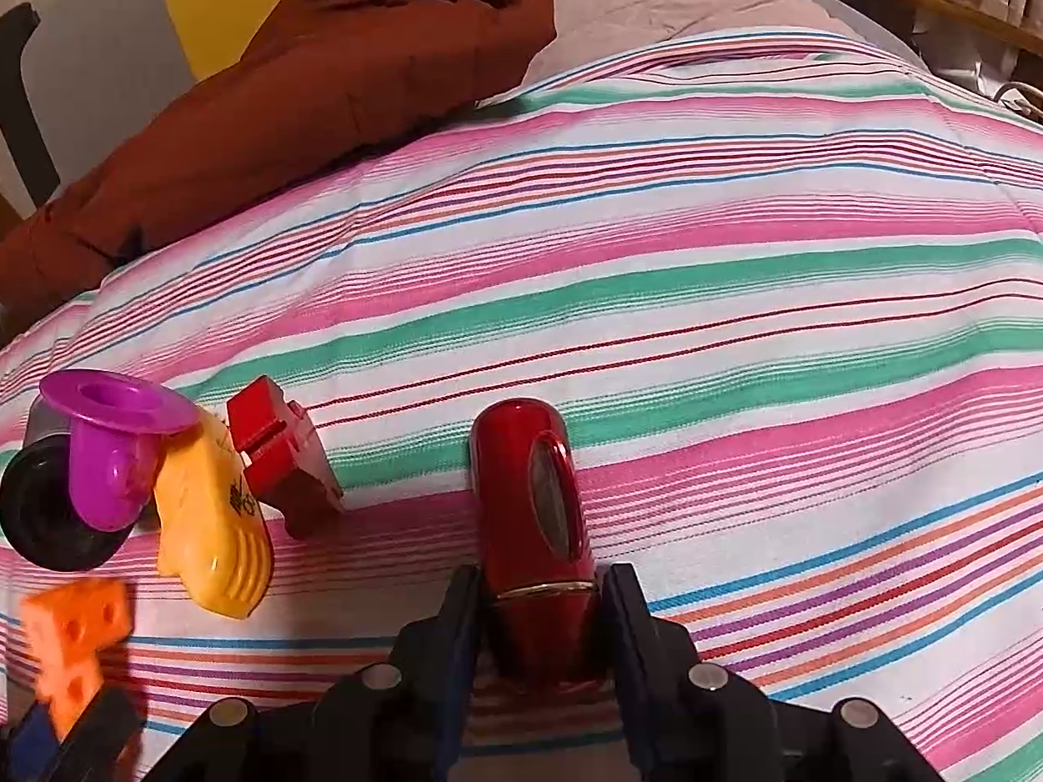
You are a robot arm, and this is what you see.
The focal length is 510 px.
[request] dist the red block seen at x=287, y=476 to the brown quilt seen at x=417, y=17? [cm] Just the number.
[reply] 21.9
[request] Please estimate the real-world length of the red capsule case, taking its longest visible dimension. [cm] Just the number.
[reply] 6.9
[request] please estimate depth for the brown quilt
[cm] Just the number.
[reply] 17.5
[request] Is the red capsule case more than 3.8cm in width?
[reply] no
[request] Depth estimate for the red block, please. [cm] Just the number.
[reply] 11.9
[request] What is the true 3D distance from the magenta cup seen at x=120, y=419 to the red capsule case seen at x=537, y=558? [cm] Just the number.
[reply] 11.9
